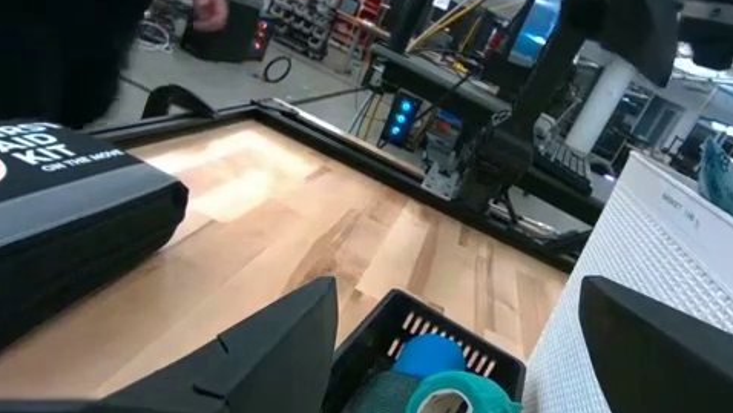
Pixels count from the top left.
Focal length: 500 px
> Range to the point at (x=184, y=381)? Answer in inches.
I'd say 2.5 inches.
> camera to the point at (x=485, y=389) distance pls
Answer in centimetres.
About 25.4 centimetres from the camera.
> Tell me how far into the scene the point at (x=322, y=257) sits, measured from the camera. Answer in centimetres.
Roughly 49.3 centimetres.
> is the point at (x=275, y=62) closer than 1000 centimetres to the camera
Yes
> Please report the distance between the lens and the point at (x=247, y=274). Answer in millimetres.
The camera is 420 millimetres from the point at (x=247, y=274).
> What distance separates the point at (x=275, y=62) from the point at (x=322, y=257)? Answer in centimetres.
Just about 535.1 centimetres.
